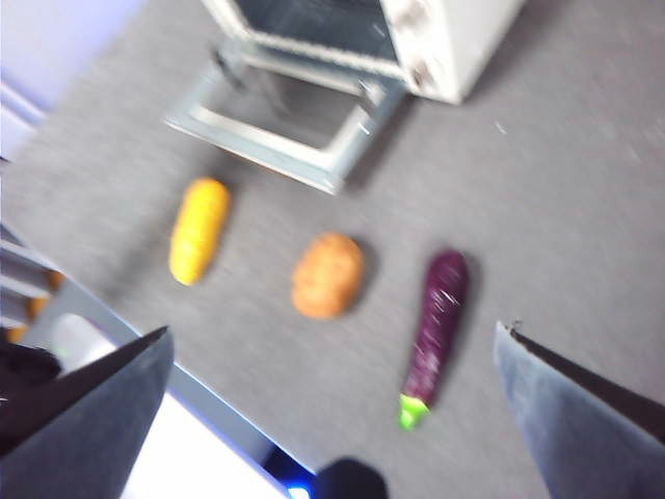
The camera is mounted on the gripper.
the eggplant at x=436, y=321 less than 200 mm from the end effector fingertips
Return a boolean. False
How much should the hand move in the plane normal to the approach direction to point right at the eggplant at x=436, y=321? Right: 87 mm / down: 142 mm
